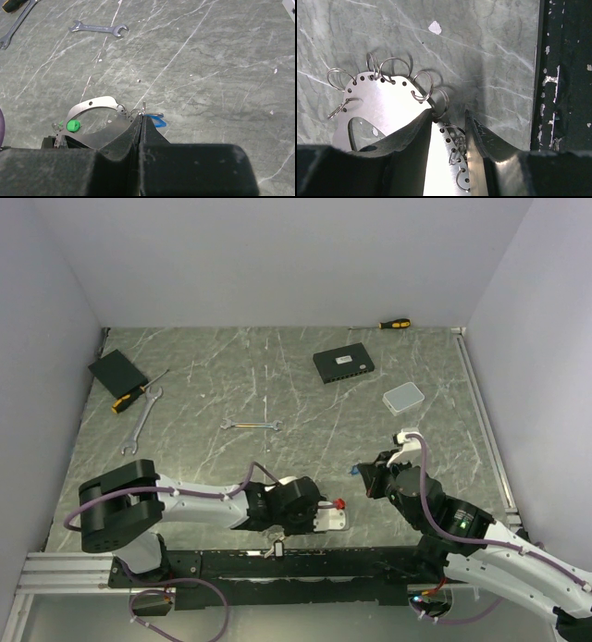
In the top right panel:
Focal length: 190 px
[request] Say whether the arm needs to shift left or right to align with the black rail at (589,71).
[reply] Right, I think.
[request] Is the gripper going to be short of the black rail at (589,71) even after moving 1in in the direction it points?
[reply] nope
